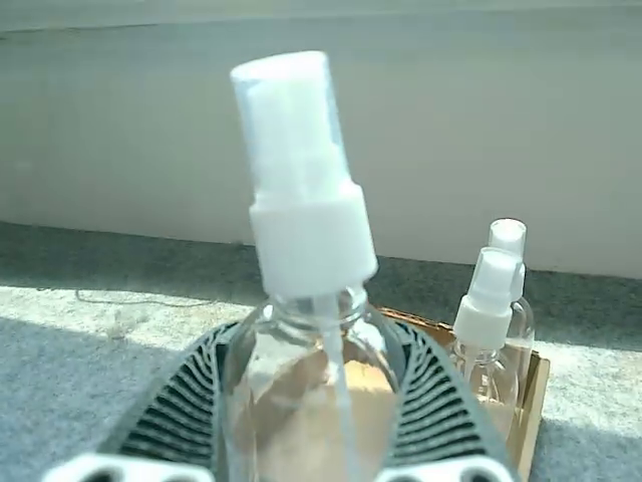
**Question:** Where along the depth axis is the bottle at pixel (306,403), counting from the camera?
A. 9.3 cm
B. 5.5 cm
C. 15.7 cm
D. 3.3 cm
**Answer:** A

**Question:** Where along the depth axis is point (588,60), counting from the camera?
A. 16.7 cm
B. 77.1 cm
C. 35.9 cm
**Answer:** C

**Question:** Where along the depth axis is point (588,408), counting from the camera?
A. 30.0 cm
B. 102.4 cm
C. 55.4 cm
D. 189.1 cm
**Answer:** A

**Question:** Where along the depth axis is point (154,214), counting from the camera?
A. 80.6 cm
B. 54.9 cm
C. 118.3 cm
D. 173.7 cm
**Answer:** B

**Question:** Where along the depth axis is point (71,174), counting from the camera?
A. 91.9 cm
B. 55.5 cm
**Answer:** B

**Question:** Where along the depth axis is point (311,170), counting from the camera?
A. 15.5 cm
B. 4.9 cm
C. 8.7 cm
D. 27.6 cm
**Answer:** C

